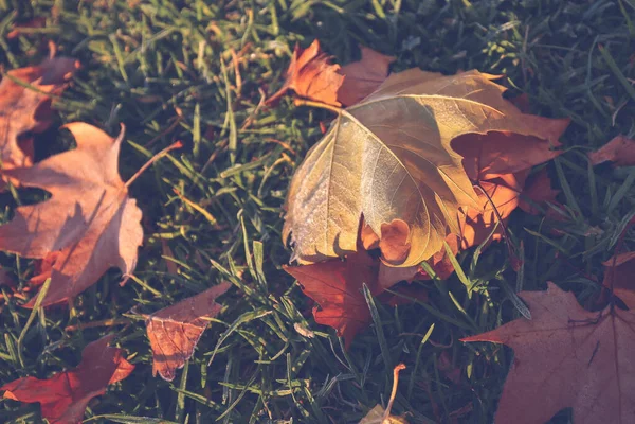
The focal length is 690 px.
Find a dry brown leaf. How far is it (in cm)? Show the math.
Position in the image: (399, 164)
Edges: (285, 239), (503, 90)
Apparent size = √((503 − 285)² + (239 − 90)²) = 264 px
Actual size ≈ 13.0 cm
Distance = focal length × actual size / apparent size = 690 × 13.0 / 264 = 34.0 cm
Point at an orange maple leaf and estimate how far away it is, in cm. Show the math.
Position in the image: (180, 330)
Edges: (152, 374), (221, 283)
Apparent size = √((221 − 152)² + (374 − 283)²) = 114 px
Actual size ≈ 6.2 cm
Distance = focal length × actual size / apparent size = 690 × 6.2 / 114 = 37.5 cm
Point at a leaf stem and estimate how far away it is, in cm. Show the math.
Position in the image: (152, 161)
Edges: (125, 183), (179, 141)
Apparent size = √((179 − 125)² + (183 − 141)²) = 68 px
Actual size ≈ 4.1 cm
Distance = focal length × actual size / apparent size = 690 × 4.1 / 68 = 41.6 cm
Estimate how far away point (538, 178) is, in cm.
37.1
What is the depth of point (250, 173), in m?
0.417
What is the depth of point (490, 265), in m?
0.372
